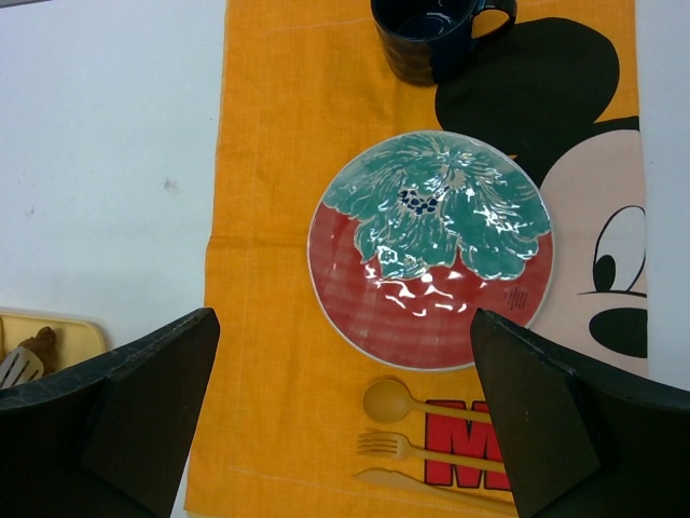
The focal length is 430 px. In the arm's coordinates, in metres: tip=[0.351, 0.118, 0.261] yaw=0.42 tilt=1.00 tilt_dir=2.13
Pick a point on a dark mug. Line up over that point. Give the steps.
Dark mug: at (421, 56)
Spot straight below the gripper: (404, 315)
Gap right in the image ~ 0.025 m
Gap up in the image ~ 0.224 m
Image right, in the arm's axes = (cos(yaw), sin(yaw)) = (cos(0.42), sin(0.42)) = (0.913, 0.408)
Image up, in the arm's axes = (-sin(yaw), cos(yaw)) = (-0.408, 0.913)
Move = gap right * image right + gap up * image up = 0.025 * (0.913, 0.408) + 0.224 * (-0.408, 0.913) = (-0.069, 0.215) m
New position = tip + move = (0.351, 0.118) + (-0.069, 0.215) = (0.282, 0.333) m
Length of the move = sqrt((-0.069)**2 + 0.215**2) = 0.226 m
Already lined up (within 0.02 m)? 0.226 >= 0.02, so no
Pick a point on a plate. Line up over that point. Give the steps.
Plate: at (429, 231)
Spot straight below the gripper: (404, 315)
Gap right in the image ~ 0.026 m
Gap up in the image ~ 0.077 m
Image right, in the arm's axes = (cos(yaw), sin(yaw)) = (cos(0.42), sin(0.42)) = (0.913, 0.408)
Image up, in the arm's axes = (-sin(yaw), cos(yaw)) = (-0.408, 0.913)
Move = gap right * image right + gap up * image up = 0.026 * (0.913, 0.408) + 0.077 * (-0.408, 0.913) = (-0.008, 0.081) m
New position = tip + move = (0.351, 0.118) + (-0.008, 0.081) = (0.343, 0.199) m
Length of the move = sqrt((-0.008)**2 + 0.081**2) = 0.081 m
Already lined up (within 0.02 m)? 0.081 >= 0.02, so no
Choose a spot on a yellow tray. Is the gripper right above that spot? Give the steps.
Yellow tray: at (80, 339)
Spot straight below the gripper: (404, 315)
Gap right in the image ~ -0.365 m
Gap up in the image ~ -0.026 m
Image right, in the arm's axes = (cos(yaw), sin(yaw)) = (cos(0.42), sin(0.42)) = (0.913, 0.408)
Image up, in the arm's axes = (-sin(yaw), cos(yaw)) = (-0.408, 0.913)
Move = gap right * image right + gap up * image up = -0.365 * (0.913, 0.408) + (-0.026) * (-0.408, 0.913) = (-0.323, -0.173) m
New position = tip + move = (0.351, 0.118) + (-0.323, -0.173) = (0.028, -0.055) m
Length of the move = sqrt((-0.323)**2 + (-0.173)**2) = 0.366 m
Lined up (within 0.02 m)? 0.366 >= 0.02, so no
